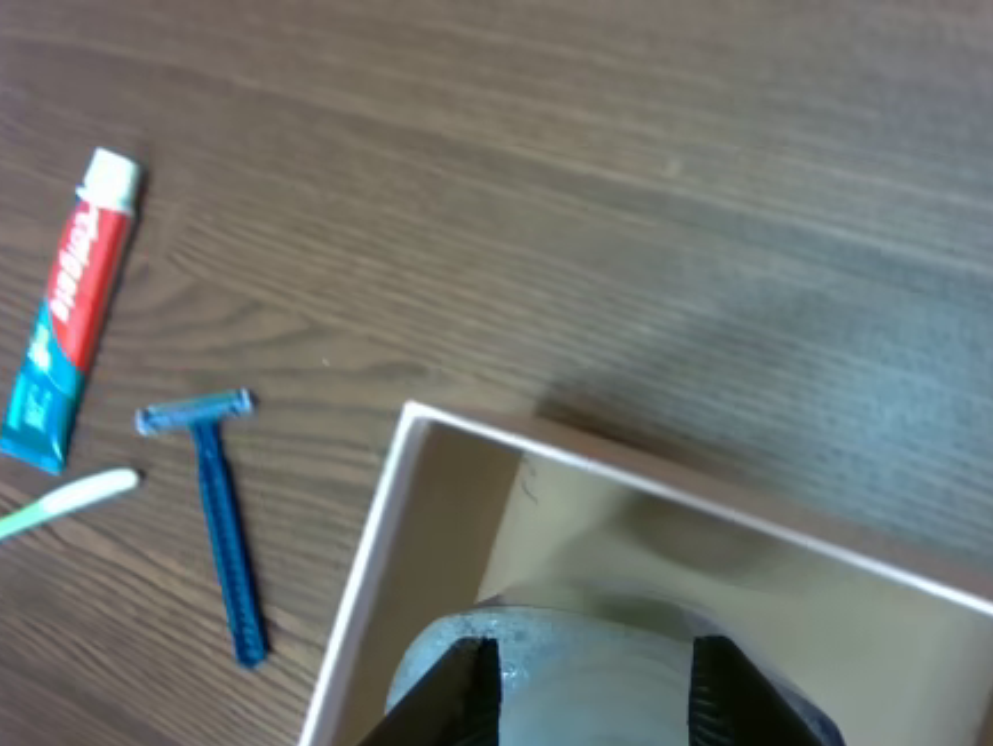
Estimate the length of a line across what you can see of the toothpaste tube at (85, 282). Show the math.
Physical size ≈ 14.5 cm
Endpoints: (26, 460), (126, 159)
Size in the image = √((126 - 26)² + (460 - 159)²) = 317 px
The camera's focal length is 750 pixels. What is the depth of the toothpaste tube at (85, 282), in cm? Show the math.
Distance = focal length · physical size / size in the image = 750 · 14.5 / 317 = 34.3 cm
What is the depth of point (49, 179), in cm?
35.5
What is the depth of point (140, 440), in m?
0.34
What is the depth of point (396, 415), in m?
0.31
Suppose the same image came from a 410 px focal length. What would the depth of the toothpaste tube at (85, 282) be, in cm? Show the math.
Distance = focal length · physical size / size in the image = 410 · 14.5 / 317 = 18.8 cm
